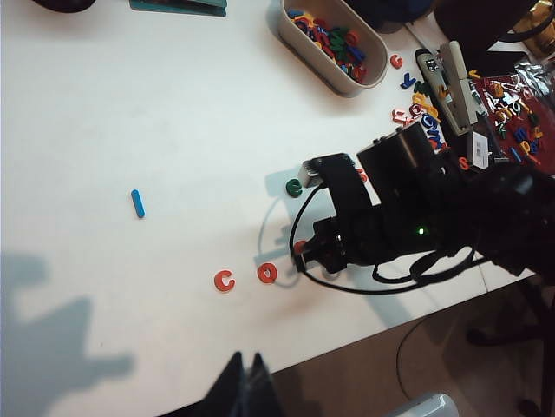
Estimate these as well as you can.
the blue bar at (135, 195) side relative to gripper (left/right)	left
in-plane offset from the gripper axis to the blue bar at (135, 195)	left by 15.9 centimeters, down by 11.9 centimeters
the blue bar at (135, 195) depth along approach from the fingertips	32.3 centimeters
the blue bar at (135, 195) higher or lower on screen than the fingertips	higher
